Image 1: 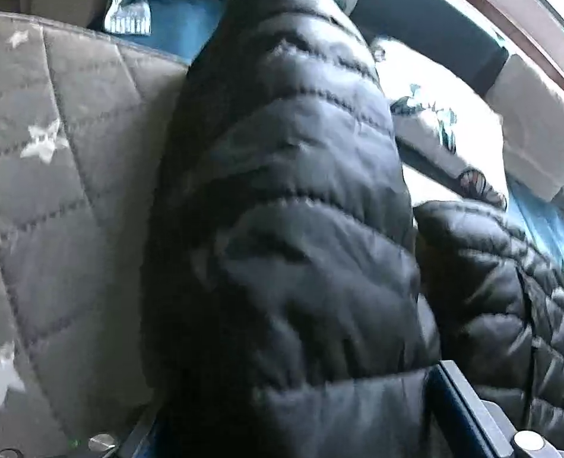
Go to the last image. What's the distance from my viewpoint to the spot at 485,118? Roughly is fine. ~1.12 m
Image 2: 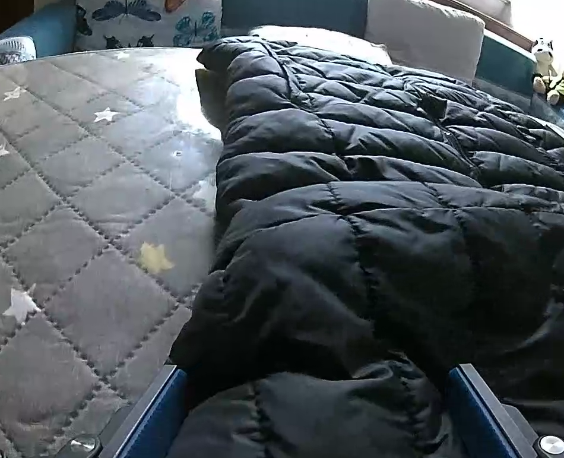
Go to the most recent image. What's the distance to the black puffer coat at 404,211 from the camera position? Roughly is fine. ~0.15 m
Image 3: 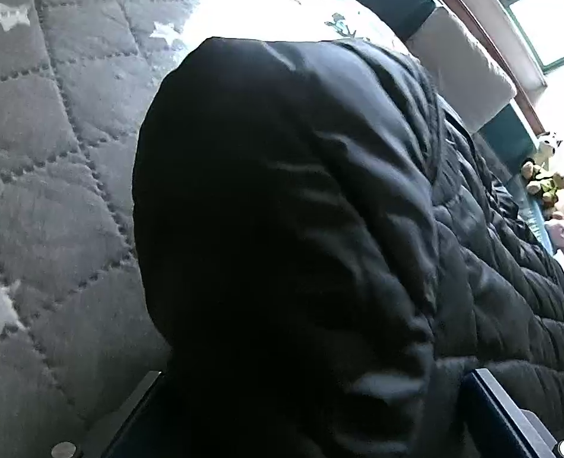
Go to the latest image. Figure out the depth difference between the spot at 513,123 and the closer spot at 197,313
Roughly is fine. ~1.69 m
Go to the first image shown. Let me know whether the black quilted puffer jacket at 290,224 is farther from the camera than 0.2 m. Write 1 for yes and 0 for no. 0
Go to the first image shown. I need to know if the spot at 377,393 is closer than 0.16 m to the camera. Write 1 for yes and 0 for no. 1
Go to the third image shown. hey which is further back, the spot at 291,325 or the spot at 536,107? the spot at 536,107
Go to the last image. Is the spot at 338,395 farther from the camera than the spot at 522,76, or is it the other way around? the spot at 522,76
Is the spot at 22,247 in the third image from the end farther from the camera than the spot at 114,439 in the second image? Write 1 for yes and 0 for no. 1
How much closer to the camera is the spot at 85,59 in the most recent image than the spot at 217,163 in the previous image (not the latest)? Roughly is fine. 0.08 m
